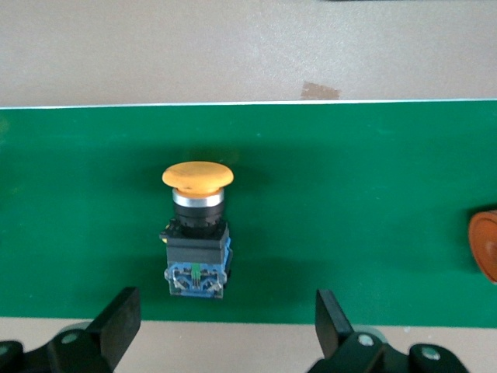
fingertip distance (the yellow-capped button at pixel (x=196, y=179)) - 6.7 centimeters
